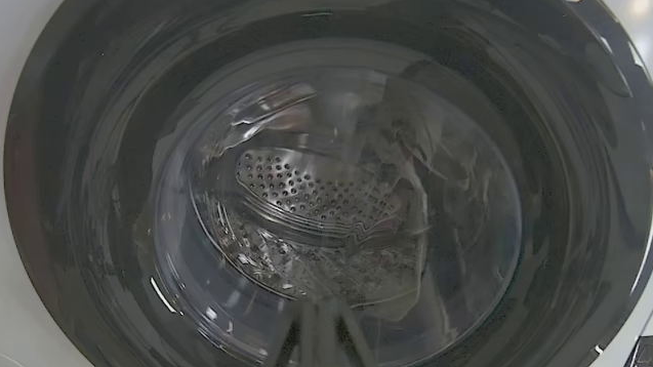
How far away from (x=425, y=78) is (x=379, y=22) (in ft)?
0.17

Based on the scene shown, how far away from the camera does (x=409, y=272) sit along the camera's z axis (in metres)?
0.45

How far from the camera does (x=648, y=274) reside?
0.37 m

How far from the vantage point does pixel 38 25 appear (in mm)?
334

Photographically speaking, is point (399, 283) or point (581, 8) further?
point (399, 283)

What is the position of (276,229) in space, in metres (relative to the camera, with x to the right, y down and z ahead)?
(-0.044, 0.041, 0.443)

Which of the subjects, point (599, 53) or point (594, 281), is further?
point (594, 281)

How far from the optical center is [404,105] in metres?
0.36

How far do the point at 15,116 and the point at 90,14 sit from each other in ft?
0.32

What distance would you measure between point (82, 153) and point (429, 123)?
0.25 m

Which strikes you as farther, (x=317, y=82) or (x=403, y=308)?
(x=403, y=308)

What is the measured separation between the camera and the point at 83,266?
39.6 cm

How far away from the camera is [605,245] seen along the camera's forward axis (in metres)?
0.36

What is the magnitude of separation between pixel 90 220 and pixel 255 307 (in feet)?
0.55

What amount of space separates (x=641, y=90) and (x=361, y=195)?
0.21 metres

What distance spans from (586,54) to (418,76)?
100 mm

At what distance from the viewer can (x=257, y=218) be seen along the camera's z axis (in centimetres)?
43.7

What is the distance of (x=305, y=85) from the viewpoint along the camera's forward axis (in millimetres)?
359

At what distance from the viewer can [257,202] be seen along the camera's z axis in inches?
16.86

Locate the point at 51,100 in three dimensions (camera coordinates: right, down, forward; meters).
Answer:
(-0.182, -0.055, 0.338)

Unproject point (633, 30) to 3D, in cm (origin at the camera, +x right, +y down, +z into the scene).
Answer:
(18.7, -9.3, 31.3)
